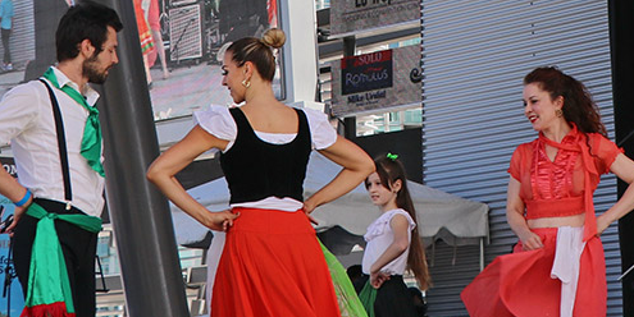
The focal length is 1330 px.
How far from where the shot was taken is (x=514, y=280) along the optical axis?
4675 millimetres

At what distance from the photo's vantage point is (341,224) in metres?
9.23

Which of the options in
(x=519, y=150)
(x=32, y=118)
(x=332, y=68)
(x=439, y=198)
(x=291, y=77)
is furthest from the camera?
(x=332, y=68)

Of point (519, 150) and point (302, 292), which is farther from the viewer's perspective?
point (519, 150)

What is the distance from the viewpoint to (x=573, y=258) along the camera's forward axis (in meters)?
4.61

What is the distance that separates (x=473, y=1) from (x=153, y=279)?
3.57 metres

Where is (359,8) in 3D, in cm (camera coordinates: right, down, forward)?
(47, -166, 1477)

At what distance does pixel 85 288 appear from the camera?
4.00 m

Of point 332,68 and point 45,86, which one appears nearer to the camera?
point 45,86

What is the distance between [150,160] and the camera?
790 centimetres

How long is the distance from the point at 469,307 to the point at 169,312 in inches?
135

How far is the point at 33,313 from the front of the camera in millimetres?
3879

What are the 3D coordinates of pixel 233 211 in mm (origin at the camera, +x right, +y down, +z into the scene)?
(-253, 163, 4133)

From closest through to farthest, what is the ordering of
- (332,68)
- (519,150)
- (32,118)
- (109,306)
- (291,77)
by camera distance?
(32,118) < (519,150) < (291,77) < (332,68) < (109,306)

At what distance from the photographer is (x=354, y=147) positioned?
4.42m

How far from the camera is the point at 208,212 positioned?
4133mm

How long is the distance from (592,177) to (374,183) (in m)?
1.33

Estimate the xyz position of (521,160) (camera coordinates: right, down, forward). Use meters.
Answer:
(0.75, 0.01, 4.87)

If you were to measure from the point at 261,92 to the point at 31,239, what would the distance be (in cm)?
83

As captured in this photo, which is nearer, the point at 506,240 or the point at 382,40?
the point at 506,240

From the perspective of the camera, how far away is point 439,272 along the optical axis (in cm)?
1037

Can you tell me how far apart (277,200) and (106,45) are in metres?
0.72

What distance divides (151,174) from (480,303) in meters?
1.43
